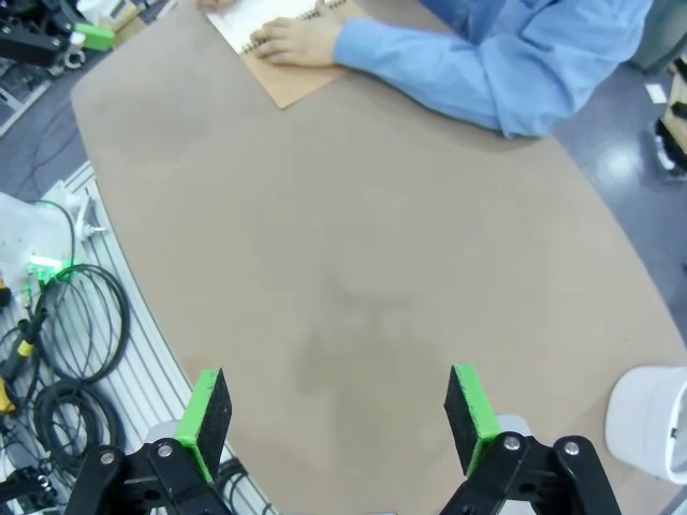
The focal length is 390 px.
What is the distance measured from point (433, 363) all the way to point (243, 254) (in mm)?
268

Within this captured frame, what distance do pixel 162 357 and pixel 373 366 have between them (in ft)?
1.255

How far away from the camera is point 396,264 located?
1.528 feet

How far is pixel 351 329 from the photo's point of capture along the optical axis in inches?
17.96

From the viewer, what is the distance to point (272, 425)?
0.442 meters

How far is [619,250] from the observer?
0.447 meters

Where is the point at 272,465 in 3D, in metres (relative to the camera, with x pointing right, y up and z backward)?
(-0.088, -0.242, -0.433)

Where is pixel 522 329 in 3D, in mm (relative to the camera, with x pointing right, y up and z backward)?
(219, -75, -441)

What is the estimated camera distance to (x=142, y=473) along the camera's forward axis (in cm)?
8.2

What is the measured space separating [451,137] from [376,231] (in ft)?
0.546

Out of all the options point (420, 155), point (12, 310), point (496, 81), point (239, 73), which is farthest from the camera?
point (12, 310)

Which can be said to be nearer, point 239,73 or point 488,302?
point 488,302

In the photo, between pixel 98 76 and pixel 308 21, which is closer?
pixel 308 21

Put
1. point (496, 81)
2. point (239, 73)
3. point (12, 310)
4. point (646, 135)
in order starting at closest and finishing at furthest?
point (496, 81)
point (239, 73)
point (12, 310)
point (646, 135)

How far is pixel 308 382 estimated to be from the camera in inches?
17.67

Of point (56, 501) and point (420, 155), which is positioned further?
point (56, 501)

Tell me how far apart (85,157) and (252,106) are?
5.578ft

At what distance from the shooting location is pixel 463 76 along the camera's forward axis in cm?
42.8

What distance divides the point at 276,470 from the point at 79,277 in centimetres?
53.9

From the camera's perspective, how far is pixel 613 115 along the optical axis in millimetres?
1413

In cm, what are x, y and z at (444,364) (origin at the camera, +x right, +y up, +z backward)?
(11.9, -11.3, -44.1)

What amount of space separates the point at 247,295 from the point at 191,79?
1.185 feet

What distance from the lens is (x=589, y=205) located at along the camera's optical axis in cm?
46.1
